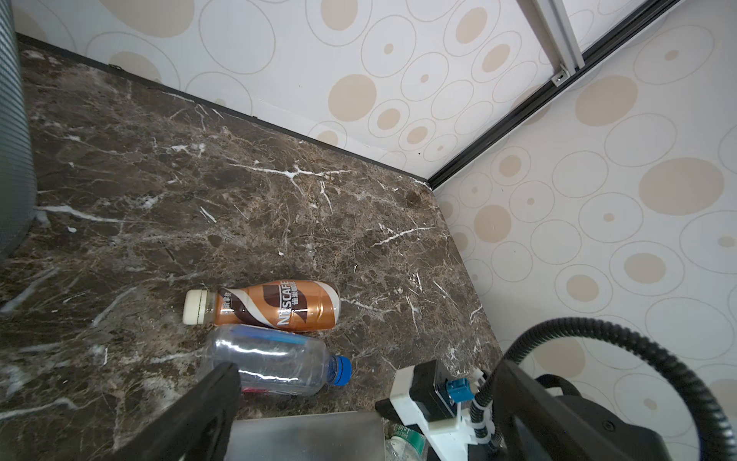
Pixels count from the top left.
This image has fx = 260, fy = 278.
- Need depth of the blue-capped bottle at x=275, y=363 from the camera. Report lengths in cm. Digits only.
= 25.4
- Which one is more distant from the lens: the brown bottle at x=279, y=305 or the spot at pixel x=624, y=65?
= spot at pixel x=624, y=65
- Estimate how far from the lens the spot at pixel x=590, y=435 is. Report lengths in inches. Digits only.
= 2.5
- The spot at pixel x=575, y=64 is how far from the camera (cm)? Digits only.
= 58.4
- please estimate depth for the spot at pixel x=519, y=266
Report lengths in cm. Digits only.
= 69.2
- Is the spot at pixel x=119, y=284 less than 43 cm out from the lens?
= yes
